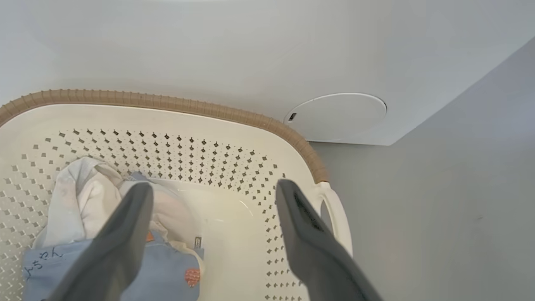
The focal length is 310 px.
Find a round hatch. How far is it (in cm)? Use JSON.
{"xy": [338, 114], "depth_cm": 33.0}
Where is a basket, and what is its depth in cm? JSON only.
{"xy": [135, 99], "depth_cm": 26.4}
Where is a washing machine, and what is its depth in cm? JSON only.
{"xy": [198, 41], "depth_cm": 23.0}
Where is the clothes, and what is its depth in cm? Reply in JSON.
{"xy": [159, 289], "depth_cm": 27.6}
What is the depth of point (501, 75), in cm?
50.1
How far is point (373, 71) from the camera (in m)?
0.261
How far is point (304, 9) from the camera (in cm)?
20.1
